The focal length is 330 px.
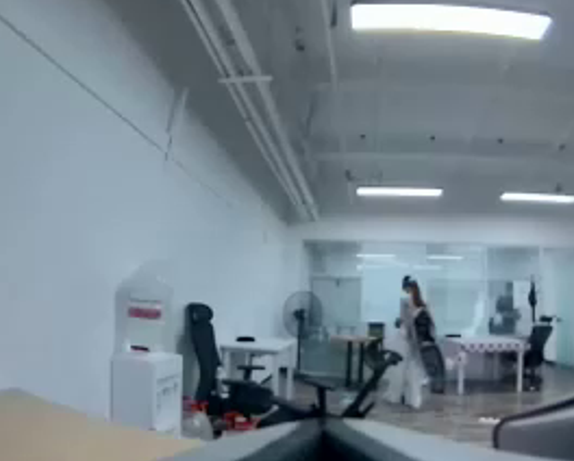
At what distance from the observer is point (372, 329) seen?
4.283 meters

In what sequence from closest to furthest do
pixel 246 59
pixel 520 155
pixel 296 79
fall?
pixel 246 59 → pixel 296 79 → pixel 520 155

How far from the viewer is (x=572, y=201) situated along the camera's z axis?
4113mm

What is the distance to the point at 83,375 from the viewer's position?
1.431 meters

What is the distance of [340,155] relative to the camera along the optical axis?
487.6 cm

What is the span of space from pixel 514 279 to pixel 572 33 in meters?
3.423

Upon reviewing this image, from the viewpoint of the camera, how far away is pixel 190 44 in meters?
2.526

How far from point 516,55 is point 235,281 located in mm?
3796

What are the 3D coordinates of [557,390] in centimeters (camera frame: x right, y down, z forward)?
(360.8, 208.4, 325.9)

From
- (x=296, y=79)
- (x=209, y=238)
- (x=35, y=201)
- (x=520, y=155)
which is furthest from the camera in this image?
(x=520, y=155)

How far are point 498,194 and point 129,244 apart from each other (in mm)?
5098

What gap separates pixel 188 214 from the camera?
8.419 feet

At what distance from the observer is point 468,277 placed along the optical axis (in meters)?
4.430

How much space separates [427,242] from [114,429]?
467.1cm

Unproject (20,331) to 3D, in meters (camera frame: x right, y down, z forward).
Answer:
(-1.114, 0.395, 1.129)

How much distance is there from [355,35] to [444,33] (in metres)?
0.851

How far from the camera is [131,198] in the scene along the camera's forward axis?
1901 millimetres

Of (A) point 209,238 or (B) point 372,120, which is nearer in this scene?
(A) point 209,238

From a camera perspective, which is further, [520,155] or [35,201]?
[520,155]

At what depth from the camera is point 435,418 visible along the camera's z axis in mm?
2907

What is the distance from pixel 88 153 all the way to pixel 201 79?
1.511m

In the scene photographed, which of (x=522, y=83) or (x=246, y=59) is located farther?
(x=522, y=83)

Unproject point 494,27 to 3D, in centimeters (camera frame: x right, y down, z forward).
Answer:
(119.7, -123.4, 158.6)
